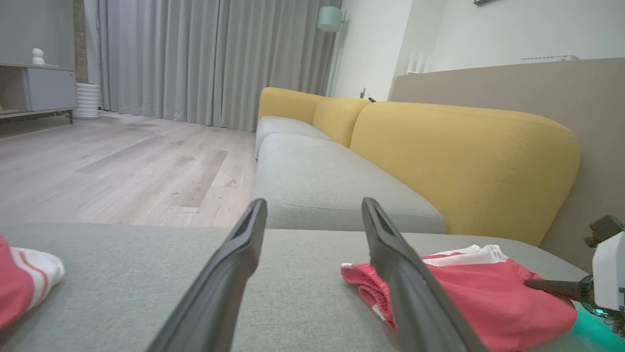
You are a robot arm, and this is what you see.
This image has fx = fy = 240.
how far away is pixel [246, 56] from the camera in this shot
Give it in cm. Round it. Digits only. 325
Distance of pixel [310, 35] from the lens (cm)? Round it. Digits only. 332
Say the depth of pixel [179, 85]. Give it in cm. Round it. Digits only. 319
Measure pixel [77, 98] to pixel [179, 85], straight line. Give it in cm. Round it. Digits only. 117
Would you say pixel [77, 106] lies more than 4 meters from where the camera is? No.
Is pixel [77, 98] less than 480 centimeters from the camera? Yes.
